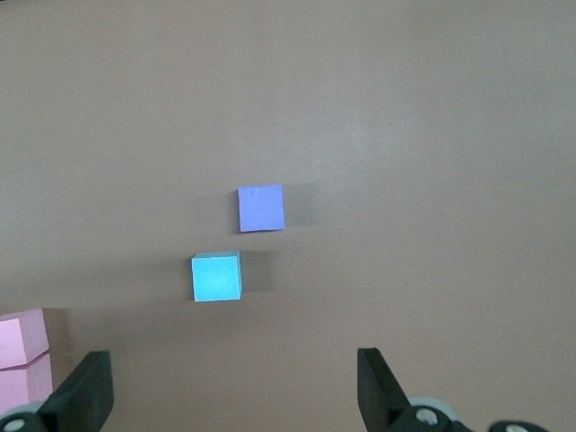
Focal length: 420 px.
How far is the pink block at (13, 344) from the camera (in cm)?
56.5
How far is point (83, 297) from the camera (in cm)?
61.6
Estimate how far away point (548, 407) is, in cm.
61.5
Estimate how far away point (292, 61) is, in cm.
61.1
